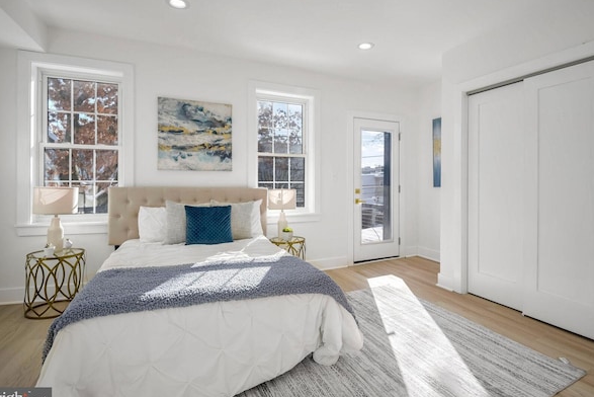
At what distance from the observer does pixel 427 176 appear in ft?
16.1

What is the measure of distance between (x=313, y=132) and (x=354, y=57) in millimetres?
1061

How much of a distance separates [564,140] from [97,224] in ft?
14.3

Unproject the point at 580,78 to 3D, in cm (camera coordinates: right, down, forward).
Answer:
(222, -94, 242)

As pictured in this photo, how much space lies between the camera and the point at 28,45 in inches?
118

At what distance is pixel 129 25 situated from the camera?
3.10 m

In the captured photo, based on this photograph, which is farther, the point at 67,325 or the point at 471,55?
the point at 471,55

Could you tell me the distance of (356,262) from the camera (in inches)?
183

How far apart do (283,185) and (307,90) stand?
1301mm

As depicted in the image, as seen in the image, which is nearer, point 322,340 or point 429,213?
point 322,340

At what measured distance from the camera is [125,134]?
11.3 ft

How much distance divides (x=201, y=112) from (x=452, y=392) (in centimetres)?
344

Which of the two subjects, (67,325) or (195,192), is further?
(195,192)

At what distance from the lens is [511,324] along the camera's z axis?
2669 millimetres

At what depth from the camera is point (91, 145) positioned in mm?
3433

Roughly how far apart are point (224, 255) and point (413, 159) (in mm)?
3664

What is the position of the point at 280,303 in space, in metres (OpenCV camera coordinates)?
(-0.09, 0.62, 1.92)

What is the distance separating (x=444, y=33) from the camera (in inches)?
124

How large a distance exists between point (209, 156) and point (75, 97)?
1476 mm

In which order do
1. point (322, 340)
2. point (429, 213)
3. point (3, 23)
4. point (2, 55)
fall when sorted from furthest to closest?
point (429, 213) → point (2, 55) → point (3, 23) → point (322, 340)

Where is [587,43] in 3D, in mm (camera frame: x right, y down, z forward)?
(2200, -1176, 2332)

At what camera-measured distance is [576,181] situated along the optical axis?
246 cm

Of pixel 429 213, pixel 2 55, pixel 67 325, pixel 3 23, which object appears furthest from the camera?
pixel 429 213
